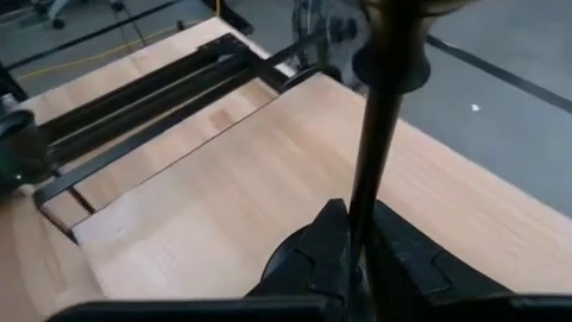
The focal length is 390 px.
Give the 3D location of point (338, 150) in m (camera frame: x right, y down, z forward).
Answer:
(0.033, -0.007, 0.236)

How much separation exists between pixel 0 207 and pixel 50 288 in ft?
0.488

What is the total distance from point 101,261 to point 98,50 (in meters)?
2.453

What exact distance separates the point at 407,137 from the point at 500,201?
66 mm

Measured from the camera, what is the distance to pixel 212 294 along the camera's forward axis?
0.192 meters

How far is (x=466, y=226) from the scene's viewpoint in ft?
0.614

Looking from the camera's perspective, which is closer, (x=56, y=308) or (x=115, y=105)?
(x=56, y=308)

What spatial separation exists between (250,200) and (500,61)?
75.76 inches

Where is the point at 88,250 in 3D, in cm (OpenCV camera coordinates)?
(-10.8, 4.9, 22.3)

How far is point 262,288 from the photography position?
0.204ft

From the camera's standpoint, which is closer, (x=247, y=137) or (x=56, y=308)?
(x=247, y=137)

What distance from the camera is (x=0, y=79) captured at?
78.0 cm

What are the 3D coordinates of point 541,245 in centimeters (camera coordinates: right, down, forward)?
(12.2, 4.1, 17.3)

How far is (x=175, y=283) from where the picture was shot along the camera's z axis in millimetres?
200

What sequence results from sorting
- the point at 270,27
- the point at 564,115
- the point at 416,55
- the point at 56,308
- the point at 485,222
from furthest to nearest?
the point at 270,27, the point at 564,115, the point at 56,308, the point at 485,222, the point at 416,55

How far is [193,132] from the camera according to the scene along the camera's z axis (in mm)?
501

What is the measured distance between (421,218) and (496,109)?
1.612m

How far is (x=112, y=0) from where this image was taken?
270.7cm

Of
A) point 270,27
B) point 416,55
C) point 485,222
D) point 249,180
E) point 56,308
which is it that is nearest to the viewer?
point 416,55

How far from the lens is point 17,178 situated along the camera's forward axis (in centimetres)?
46.2

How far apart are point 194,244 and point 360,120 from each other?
0.414 feet

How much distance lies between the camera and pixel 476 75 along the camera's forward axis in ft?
5.642

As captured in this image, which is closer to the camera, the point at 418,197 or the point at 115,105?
the point at 418,197
